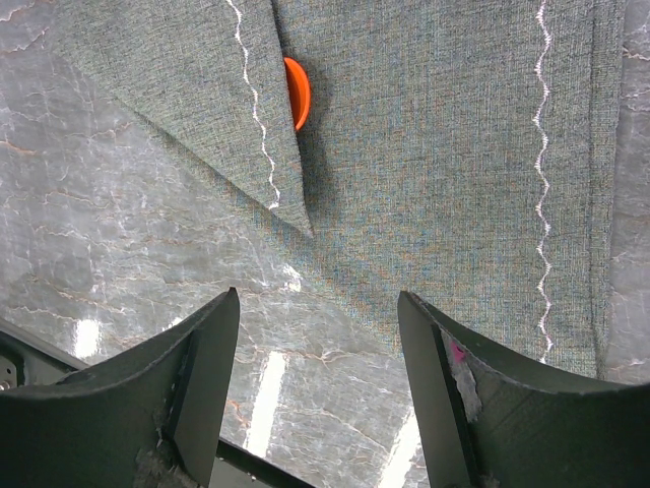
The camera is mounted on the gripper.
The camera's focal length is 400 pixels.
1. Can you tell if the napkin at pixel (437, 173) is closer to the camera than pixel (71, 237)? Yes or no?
Yes
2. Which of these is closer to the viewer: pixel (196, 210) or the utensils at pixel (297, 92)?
utensils at pixel (297, 92)
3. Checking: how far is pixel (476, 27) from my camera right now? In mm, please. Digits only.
194
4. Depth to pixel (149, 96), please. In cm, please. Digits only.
24.5
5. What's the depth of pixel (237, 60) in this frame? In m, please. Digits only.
0.227
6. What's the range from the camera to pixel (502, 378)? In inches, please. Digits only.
2.7
